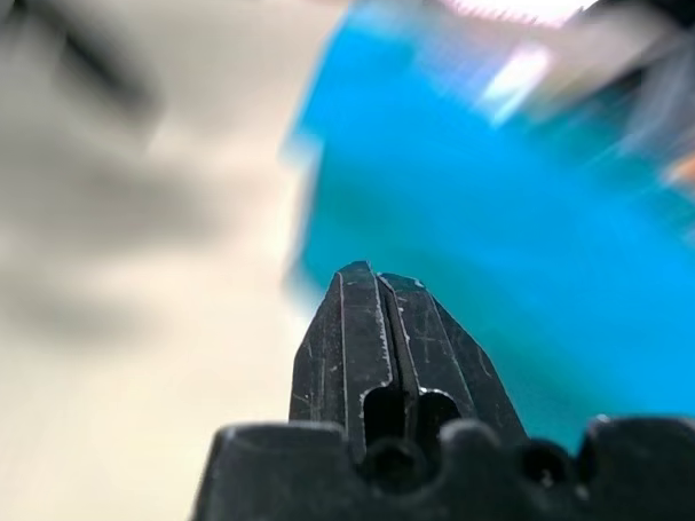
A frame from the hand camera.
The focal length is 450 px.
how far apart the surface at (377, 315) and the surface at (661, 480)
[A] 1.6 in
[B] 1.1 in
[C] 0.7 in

A

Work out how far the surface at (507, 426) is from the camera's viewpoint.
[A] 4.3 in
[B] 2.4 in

B

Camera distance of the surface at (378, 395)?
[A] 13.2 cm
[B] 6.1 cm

B

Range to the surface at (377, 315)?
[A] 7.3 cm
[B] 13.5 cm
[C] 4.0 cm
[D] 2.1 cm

A

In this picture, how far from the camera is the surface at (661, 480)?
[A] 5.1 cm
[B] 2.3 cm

A

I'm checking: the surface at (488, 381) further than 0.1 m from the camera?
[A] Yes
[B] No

B

